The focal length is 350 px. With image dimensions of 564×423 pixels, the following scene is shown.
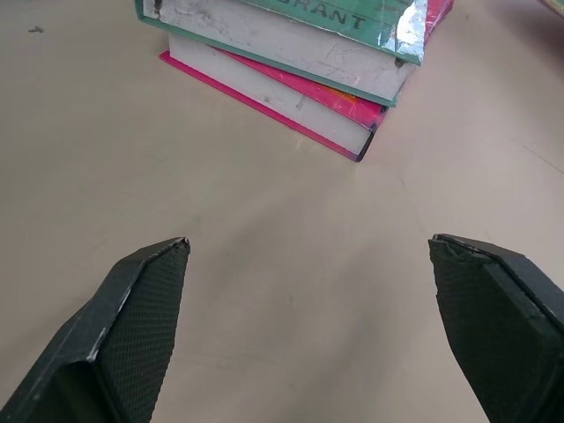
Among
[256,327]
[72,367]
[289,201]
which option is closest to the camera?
[72,367]

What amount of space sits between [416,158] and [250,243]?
130 millimetres

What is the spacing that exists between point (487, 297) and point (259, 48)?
0.585 ft

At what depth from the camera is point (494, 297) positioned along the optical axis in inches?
2.72

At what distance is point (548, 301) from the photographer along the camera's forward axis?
61 mm

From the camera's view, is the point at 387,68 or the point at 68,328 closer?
the point at 68,328

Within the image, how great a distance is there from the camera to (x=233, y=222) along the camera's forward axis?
0.179 meters

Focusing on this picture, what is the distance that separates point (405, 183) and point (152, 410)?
0.619ft

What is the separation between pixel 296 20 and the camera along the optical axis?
181 mm

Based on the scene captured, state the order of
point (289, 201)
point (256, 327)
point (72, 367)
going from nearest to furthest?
point (72, 367) < point (256, 327) < point (289, 201)

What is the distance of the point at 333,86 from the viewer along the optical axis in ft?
0.655

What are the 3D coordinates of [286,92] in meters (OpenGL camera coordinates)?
(0.006, 0.074, -0.216)

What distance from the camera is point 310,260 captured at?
17.3 centimetres

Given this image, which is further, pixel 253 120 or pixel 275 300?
pixel 253 120

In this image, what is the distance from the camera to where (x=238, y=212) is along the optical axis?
0.601 ft

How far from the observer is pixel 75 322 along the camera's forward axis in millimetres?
62

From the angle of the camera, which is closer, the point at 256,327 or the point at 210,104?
the point at 256,327

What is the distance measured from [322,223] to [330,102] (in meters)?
0.072

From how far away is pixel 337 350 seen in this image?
0.144m

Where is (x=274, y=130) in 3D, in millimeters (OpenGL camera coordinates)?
(-2, 52, -224)

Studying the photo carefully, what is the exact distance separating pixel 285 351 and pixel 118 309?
0.094 meters

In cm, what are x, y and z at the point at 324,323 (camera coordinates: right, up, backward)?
(2.1, -4.9, -15.2)

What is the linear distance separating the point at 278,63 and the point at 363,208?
9.7cm
